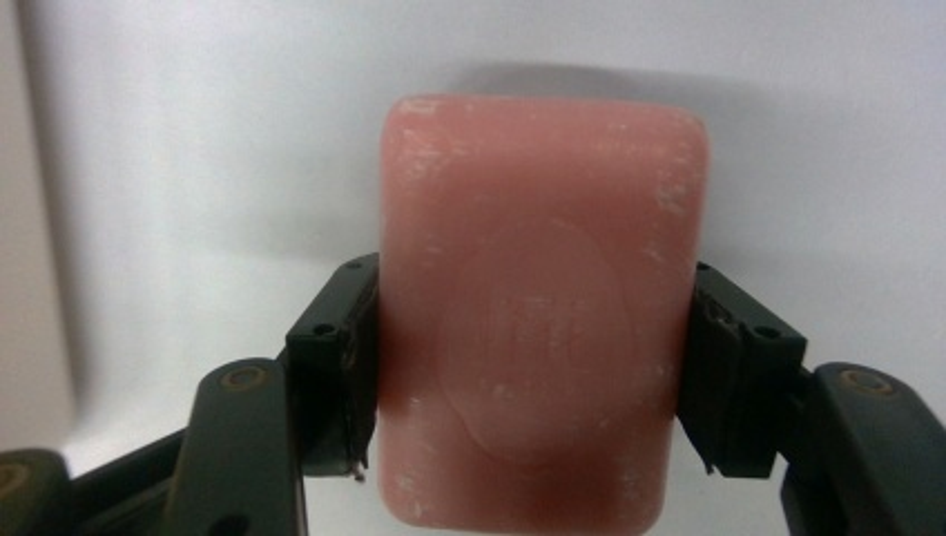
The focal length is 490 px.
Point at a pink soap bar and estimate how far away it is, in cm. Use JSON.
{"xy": [543, 188], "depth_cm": 6.4}
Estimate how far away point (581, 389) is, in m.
0.07
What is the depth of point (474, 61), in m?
0.10
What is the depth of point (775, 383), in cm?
6.4
